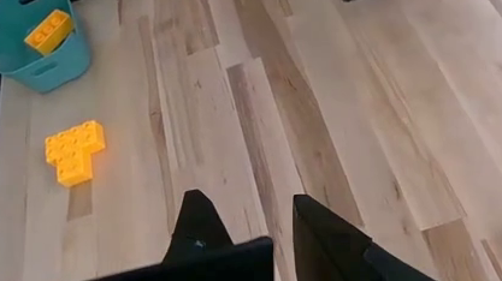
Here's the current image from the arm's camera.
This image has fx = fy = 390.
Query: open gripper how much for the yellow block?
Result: Approx. 6.3 cm.
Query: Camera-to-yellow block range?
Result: Approx. 44.0 cm.
